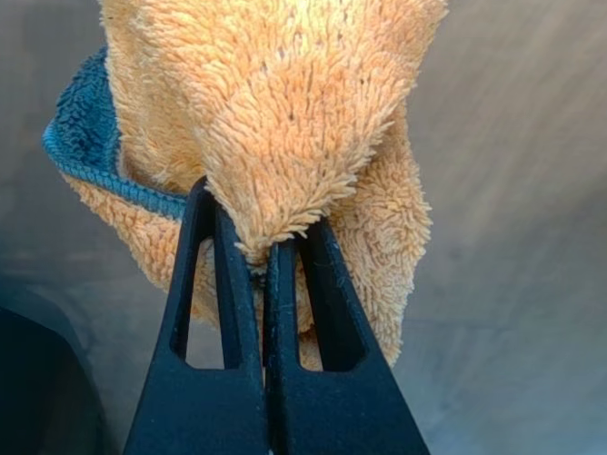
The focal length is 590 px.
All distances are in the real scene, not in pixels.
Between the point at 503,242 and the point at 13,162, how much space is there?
1.258 ft

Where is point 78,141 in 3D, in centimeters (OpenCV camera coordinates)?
(-5.7, -2.2, 14.2)

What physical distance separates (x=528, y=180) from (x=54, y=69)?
0.345m

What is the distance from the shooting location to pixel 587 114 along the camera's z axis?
43.4 cm

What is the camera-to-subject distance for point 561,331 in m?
0.587

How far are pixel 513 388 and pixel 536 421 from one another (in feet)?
0.243

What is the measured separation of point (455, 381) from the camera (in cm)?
62.3

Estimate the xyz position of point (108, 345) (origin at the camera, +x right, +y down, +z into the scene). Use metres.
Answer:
(-0.181, 0.110, 0.528)

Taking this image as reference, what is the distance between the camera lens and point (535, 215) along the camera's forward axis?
488mm

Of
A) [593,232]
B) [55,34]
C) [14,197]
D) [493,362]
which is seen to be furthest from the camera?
[493,362]

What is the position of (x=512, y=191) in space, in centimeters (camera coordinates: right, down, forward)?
(15.2, -2.8, 46.9)

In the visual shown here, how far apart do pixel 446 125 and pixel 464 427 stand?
0.390 metres

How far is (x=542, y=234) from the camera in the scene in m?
0.503

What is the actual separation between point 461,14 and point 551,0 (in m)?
0.052

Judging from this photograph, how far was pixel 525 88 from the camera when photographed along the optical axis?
1.353ft

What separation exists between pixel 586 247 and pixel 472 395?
20.5 centimetres

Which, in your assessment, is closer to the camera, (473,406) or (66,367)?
(66,367)

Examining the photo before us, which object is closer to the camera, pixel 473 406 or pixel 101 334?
pixel 101 334

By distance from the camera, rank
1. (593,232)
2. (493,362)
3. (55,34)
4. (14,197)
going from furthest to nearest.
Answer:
(493,362) → (593,232) → (14,197) → (55,34)

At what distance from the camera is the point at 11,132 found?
37.6 centimetres

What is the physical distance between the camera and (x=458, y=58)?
39.1cm

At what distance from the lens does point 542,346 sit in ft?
1.966

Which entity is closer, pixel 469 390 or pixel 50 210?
pixel 50 210
